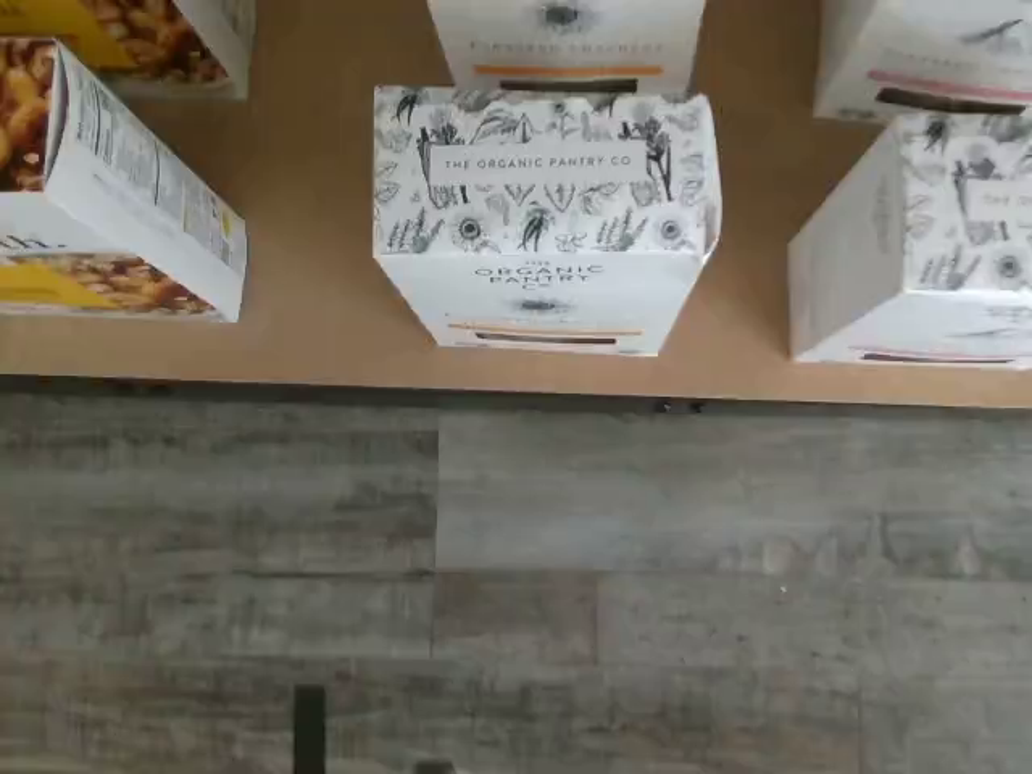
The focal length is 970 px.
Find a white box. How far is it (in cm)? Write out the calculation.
Position in the image: (550, 221)
Edges: (375, 216), (719, 227)
Size in pixels = sqrt((719 - 375)^2 + (227 - 216)^2) = 344 px
Actual size: about 12.2 cm
Distance = focal length * actual size / size in pixels = 970 * 12.2 / 344 = 34.4 cm
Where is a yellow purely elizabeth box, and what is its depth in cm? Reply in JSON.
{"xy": [113, 229], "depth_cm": 38.5}
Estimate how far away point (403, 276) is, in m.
0.38
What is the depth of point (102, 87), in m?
0.37
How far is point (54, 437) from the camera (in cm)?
60.6
